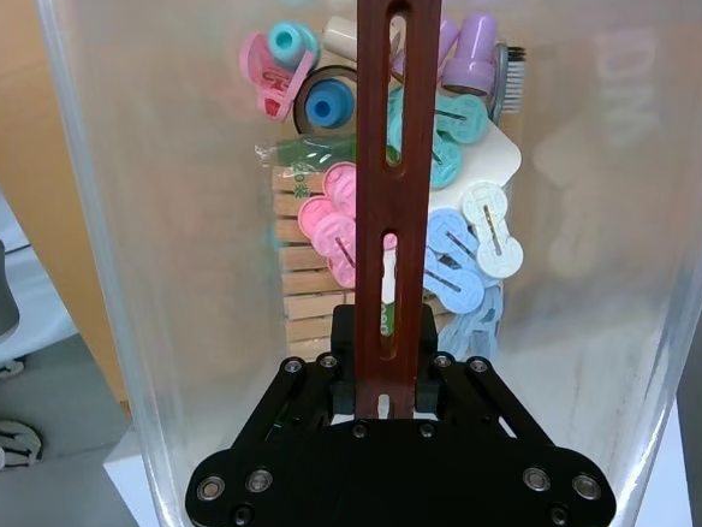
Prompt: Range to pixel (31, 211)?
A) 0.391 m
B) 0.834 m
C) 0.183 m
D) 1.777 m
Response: A

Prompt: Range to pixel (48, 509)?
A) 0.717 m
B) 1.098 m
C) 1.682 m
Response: B

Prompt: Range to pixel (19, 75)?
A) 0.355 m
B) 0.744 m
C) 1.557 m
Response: A

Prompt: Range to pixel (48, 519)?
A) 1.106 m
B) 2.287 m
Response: A

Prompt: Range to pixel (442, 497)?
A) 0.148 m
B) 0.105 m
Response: B

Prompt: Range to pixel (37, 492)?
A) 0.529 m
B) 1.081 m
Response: B

